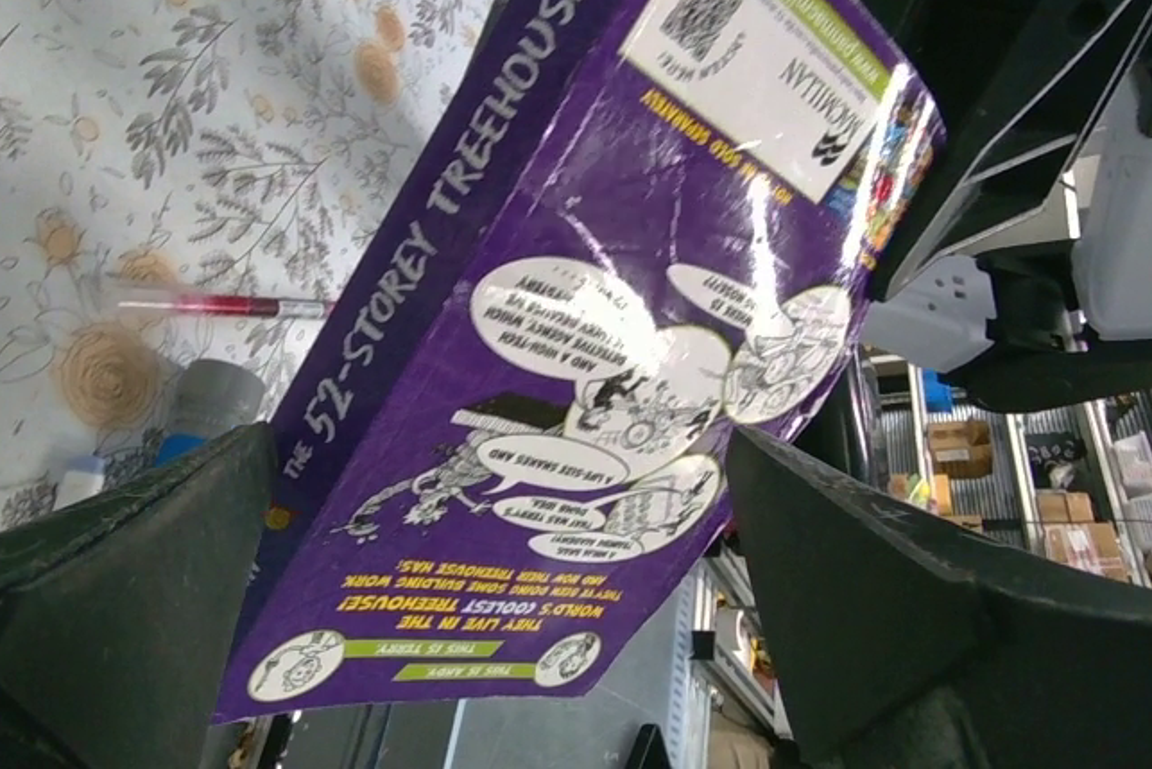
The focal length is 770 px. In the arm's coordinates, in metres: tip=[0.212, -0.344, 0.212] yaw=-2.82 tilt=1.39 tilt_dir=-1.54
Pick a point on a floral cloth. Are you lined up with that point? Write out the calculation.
Floral cloth: at (77, 97)
Where the gripper would land if lowered straight down: (412, 455)
Error right in the image ≈ -0.003 m
Error up in the image ≈ 0.160 m
Image right, in the arm's axes = (cos(yaw), sin(yaw)) = (cos(-2.82), sin(-2.82)) = (-0.949, -0.316)
Image up, in the arm's axes = (-sin(yaw), cos(yaw)) = (0.316, -0.949)
Move = error right · image right + error up · image up = -0.003 · (-0.949, -0.316) + 0.160 · (0.316, -0.949) = (0.053, -0.151) m
Goal = tip + move = (0.212, -0.344) + (0.053, -0.151) = (0.265, -0.495) m
Distance to move = √(0.053² + (-0.151)²) = 0.160 m
Lined up (within 0.02 m)? 0.160 ≥ 0.02, so no
